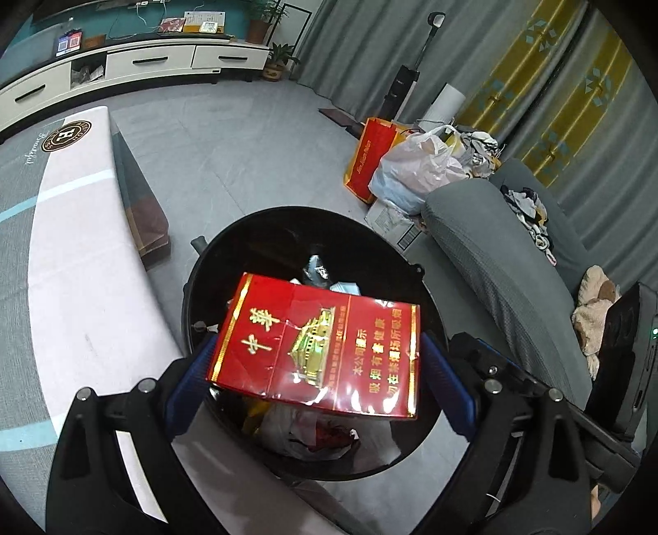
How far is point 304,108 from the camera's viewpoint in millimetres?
1614

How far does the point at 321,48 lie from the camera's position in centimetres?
170.0

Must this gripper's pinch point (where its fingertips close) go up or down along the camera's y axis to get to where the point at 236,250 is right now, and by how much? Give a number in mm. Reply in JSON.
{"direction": "up", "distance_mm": 46}

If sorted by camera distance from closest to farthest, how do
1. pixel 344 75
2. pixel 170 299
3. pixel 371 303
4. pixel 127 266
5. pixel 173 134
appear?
pixel 371 303
pixel 127 266
pixel 170 299
pixel 173 134
pixel 344 75

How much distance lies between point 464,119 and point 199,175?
160.7 centimetres

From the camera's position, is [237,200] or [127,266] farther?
[237,200]

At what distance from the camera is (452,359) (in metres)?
0.084

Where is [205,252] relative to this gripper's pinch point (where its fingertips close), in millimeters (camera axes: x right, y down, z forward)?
(-76, -43, 29)

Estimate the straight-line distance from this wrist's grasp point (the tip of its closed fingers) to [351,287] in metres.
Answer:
0.092

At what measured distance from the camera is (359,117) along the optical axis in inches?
72.30

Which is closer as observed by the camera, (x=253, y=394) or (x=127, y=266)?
(x=253, y=394)

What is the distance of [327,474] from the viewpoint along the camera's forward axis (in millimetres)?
119

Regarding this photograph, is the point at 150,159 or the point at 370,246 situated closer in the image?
the point at 370,246

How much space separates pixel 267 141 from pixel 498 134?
1409mm

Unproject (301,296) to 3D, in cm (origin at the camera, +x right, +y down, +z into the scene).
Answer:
(-0.8, 1.5, 11.3)

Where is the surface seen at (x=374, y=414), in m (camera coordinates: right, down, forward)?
(0.023, 0.060, 0.087)

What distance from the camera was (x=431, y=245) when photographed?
24.49 inches

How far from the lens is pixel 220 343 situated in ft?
0.321

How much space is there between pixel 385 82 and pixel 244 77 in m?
1.129

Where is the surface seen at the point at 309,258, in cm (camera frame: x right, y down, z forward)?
(-0.9, -0.6, 27.0)

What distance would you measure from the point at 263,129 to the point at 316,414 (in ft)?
4.398

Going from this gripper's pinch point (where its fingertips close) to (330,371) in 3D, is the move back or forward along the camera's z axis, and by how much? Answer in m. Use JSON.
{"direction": "back", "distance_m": 0.035}

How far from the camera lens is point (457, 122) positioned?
130.7cm

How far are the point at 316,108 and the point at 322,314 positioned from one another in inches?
78.99

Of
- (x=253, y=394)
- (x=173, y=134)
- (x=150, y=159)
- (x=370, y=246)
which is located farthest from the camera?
(x=173, y=134)

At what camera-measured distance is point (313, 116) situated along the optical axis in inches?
61.20

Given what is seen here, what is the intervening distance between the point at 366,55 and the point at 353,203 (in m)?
1.506
